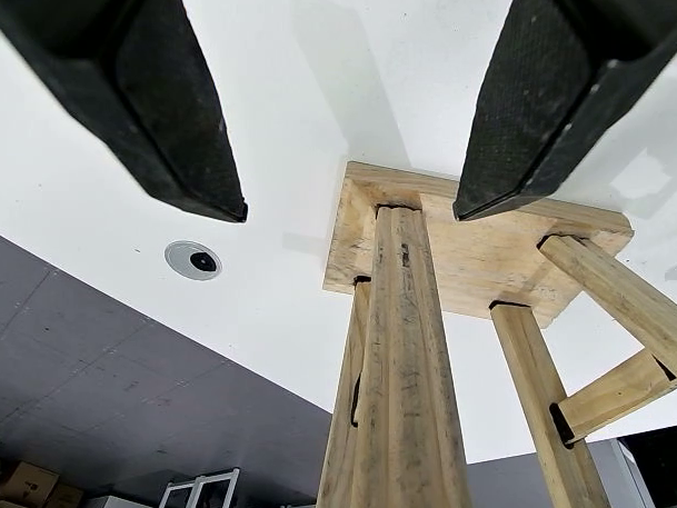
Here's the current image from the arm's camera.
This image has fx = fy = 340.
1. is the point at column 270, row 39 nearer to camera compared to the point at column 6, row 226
Yes.
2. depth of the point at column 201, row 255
361 mm.
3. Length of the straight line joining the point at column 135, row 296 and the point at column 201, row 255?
125 mm.
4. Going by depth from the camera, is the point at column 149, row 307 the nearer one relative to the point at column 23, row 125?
No.
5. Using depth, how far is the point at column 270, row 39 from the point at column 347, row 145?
87 mm.
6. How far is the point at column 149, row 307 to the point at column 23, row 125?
233 mm.
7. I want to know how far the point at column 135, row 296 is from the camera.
418 mm.
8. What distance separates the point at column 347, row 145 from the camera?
259 mm.
